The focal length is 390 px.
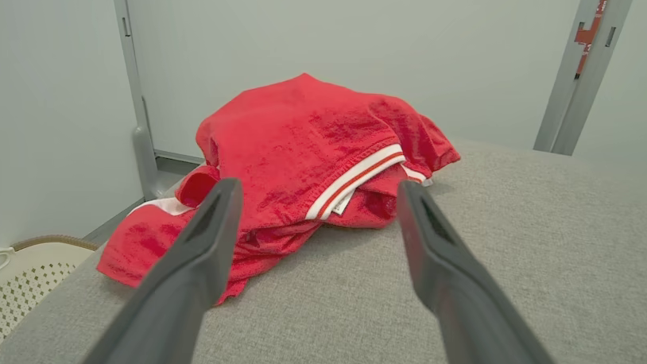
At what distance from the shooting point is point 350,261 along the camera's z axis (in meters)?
0.310

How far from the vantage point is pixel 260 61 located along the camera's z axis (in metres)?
0.895

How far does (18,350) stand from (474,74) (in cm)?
81.1

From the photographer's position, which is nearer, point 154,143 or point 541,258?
point 541,258

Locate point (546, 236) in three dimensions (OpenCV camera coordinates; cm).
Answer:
(19.4, 4.7, 34.4)

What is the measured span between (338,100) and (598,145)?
0.708 m

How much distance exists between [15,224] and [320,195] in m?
0.617

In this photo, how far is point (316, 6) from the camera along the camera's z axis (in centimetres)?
80.2

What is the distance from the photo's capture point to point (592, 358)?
0.247m

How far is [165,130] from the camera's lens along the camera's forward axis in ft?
3.494

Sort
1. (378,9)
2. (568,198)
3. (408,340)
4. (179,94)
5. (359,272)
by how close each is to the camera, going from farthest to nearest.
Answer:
1. (179,94)
2. (378,9)
3. (568,198)
4. (359,272)
5. (408,340)

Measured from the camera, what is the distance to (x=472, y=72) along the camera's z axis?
2.567 ft

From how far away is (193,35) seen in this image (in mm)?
906

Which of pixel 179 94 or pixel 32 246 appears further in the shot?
pixel 179 94

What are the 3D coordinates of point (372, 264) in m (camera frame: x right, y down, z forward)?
(0.038, 0.064, 0.307)

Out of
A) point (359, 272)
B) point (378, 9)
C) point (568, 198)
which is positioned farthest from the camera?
point (378, 9)

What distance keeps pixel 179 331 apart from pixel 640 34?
35.25 inches

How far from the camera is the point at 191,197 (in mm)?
326

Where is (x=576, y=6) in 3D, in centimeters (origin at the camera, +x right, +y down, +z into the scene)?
(45.1, -31.3, 68.5)

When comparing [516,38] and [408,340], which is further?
[516,38]

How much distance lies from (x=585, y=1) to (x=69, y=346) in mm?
877

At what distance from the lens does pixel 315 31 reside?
827 millimetres
